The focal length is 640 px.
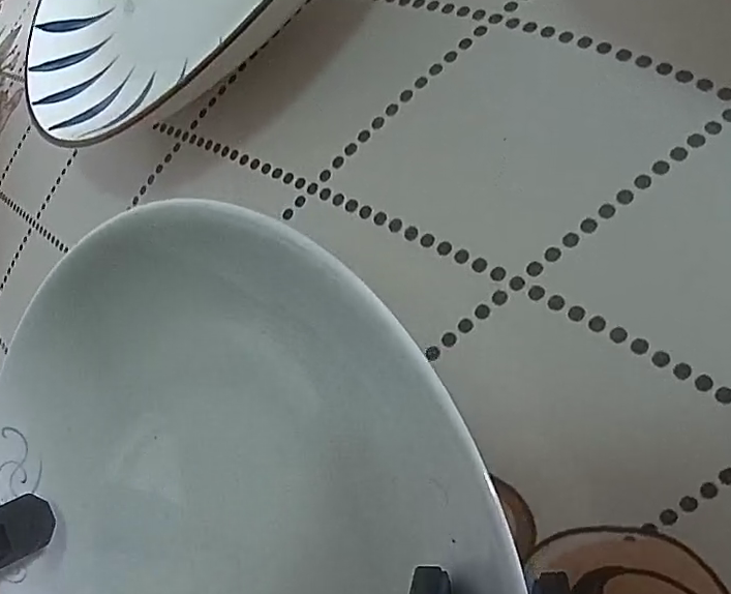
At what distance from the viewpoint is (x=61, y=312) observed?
0.18 metres

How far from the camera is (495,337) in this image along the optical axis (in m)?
0.13

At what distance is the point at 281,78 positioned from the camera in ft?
0.59

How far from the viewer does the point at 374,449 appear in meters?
0.13

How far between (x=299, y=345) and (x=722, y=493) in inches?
3.72

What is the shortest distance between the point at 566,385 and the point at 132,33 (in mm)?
209

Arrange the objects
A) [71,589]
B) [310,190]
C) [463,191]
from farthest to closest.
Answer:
[71,589] > [310,190] > [463,191]

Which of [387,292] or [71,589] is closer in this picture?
[387,292]

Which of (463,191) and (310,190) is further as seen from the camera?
(310,190)

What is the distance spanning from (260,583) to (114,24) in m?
0.22

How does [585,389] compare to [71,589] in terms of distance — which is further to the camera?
[71,589]

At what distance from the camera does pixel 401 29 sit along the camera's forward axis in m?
0.16

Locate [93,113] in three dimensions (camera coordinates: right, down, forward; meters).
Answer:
(-0.098, -0.069, 0.209)

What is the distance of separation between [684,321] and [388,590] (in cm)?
8.5

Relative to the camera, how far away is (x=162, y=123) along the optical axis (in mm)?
210

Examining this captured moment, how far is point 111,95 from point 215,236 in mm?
113

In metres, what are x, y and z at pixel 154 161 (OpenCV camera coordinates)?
(-0.073, -0.048, 0.209)

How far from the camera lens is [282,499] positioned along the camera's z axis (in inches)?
5.94

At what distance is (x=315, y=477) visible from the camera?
5.72 inches

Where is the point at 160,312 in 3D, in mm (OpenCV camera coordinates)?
(-54, 2, 164)

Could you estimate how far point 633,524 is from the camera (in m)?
0.11

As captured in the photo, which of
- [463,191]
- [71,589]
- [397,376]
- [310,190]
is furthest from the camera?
[71,589]

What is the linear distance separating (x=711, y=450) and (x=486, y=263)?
0.06 meters
